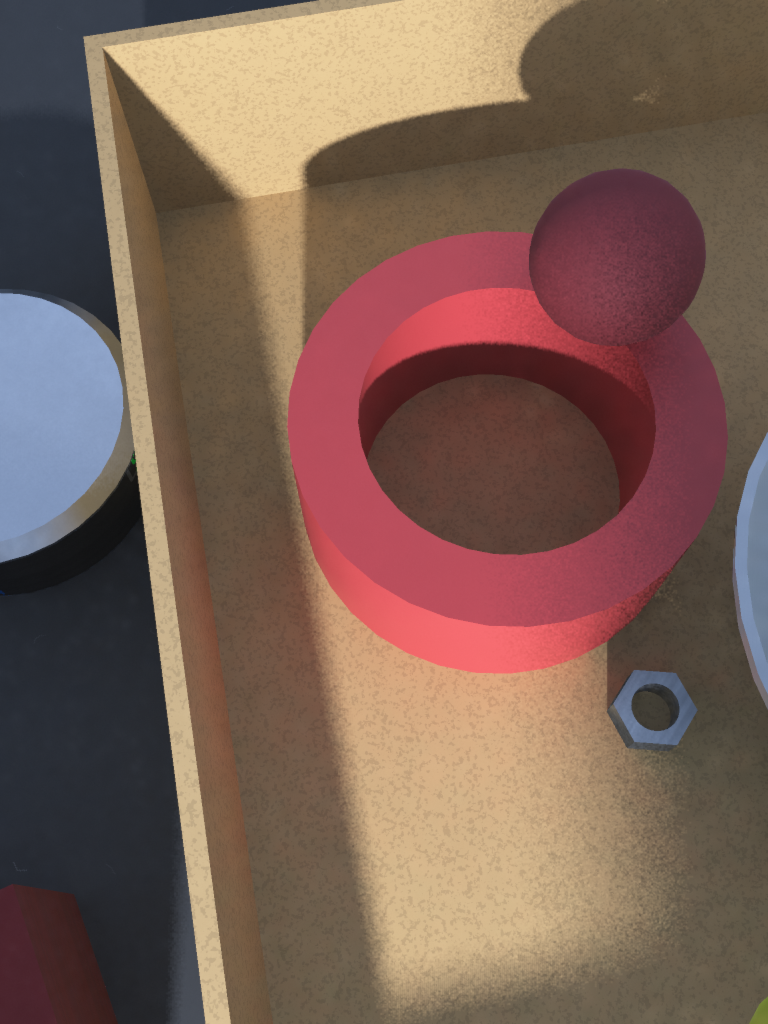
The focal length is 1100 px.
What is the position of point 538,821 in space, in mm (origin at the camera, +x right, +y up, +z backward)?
(41, -82, -291)

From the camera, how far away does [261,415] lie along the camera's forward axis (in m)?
0.34

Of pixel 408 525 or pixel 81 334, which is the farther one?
pixel 81 334

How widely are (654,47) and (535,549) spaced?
6.26 inches

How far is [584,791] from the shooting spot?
0.963 ft

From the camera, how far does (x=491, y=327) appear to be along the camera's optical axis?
31.4cm

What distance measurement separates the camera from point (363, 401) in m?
0.29

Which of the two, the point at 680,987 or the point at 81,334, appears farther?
the point at 81,334

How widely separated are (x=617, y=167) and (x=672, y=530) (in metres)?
0.16

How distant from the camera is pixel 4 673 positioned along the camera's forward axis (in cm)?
31.0

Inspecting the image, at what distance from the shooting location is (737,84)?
0.36m

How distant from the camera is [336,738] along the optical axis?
299 millimetres

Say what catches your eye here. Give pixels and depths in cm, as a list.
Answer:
- nut (672, 698): 29.6 cm

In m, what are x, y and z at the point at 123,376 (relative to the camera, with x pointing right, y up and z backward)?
(-0.072, 0.038, -0.305)

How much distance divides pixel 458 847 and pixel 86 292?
0.21 metres

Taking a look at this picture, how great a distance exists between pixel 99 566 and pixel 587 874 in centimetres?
16.1

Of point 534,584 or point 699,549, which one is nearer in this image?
point 534,584

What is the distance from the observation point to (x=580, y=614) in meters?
0.26
